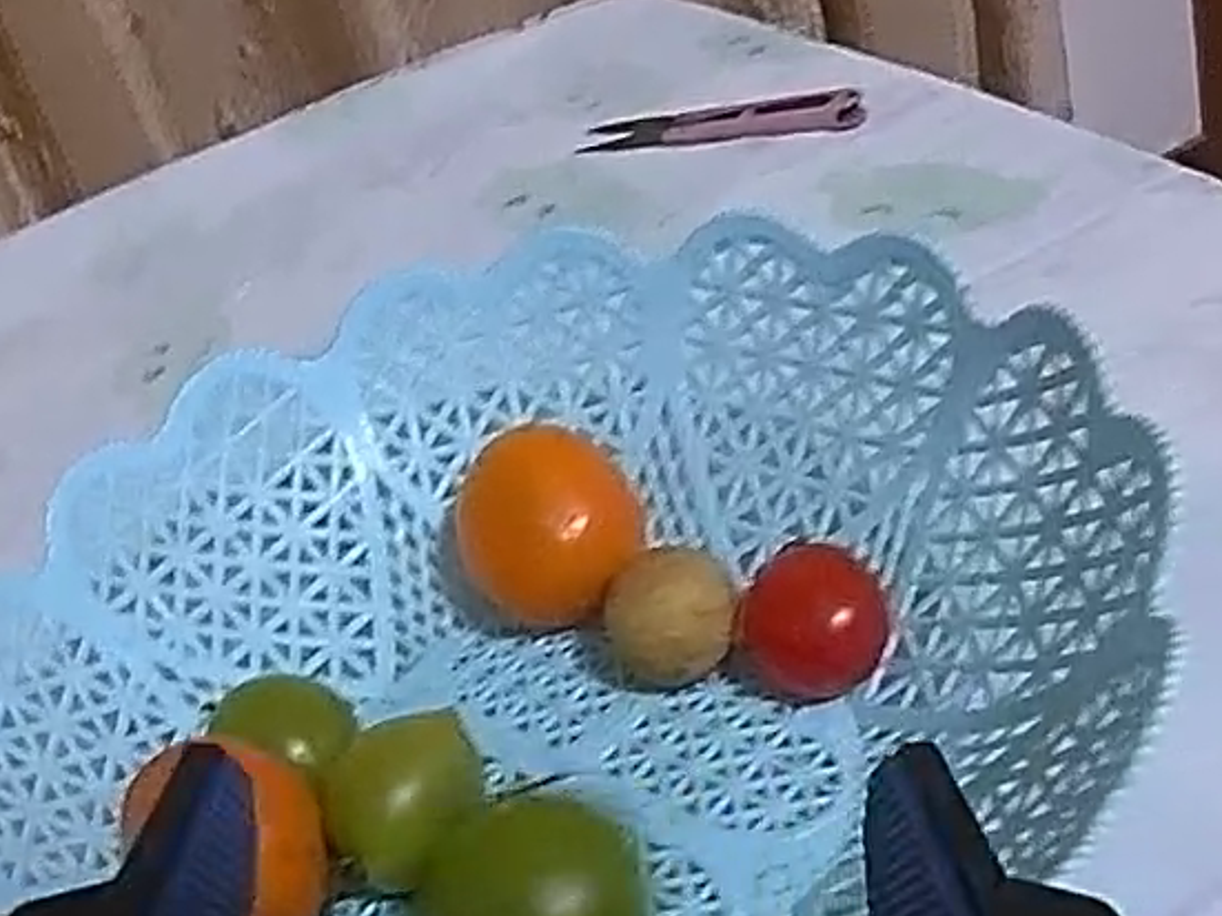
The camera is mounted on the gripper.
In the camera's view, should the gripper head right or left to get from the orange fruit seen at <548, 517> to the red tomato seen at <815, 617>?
right
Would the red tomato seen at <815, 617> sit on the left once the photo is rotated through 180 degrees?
yes
